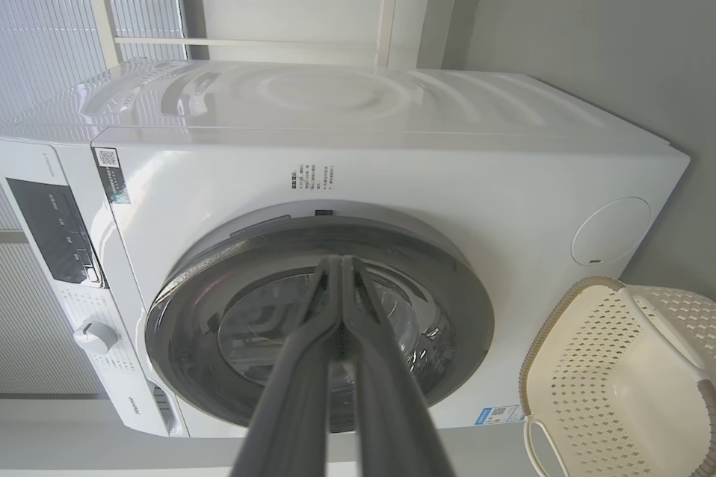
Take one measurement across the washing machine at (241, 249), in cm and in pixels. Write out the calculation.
True size ≈ 79.3 cm
Opposite edges: (31, 247), (631, 255)
Apparent size = sqrt((631 - 31)^2 + (255 - 247)^2) = 600 px
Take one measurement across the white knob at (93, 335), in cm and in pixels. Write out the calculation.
True size ≈ 5.3 cm
Opposite edges: (82, 324), (108, 350)
Apparent size = sqrt((108 - 82)^2 + (350 - 324)^2) = 37 px
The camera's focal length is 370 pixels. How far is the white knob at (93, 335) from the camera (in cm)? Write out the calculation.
Depth = focal length * true size / apparent size = 370 * 5.3 / 37 = 53.0 cm
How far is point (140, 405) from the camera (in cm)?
67.5
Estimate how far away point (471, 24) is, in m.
1.04
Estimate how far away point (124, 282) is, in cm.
47.8
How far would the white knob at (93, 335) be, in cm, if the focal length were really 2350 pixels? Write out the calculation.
Depth = focal length * true size / apparent size = 2350 * 5.3 / 37 = 336.6 cm
